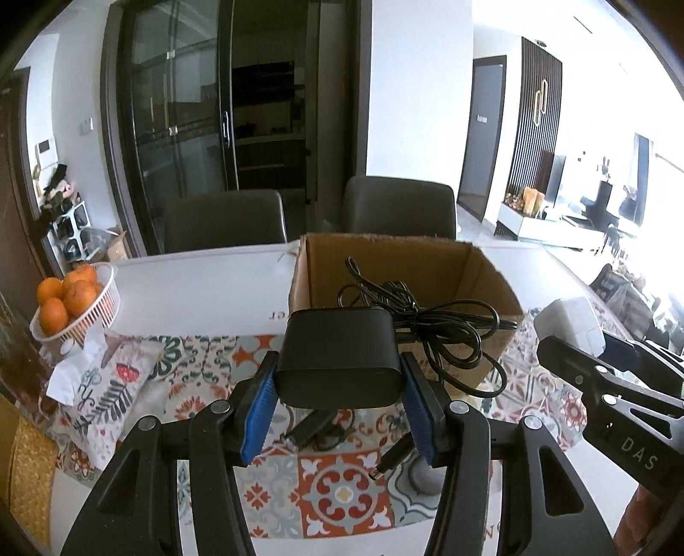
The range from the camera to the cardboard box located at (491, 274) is 288 mm.
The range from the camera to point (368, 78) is 1000 mm.
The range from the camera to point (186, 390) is 305 mm.
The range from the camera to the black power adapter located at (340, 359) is 99 mm.
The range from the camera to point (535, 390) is 302 mm.
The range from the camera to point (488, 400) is 302 mm.
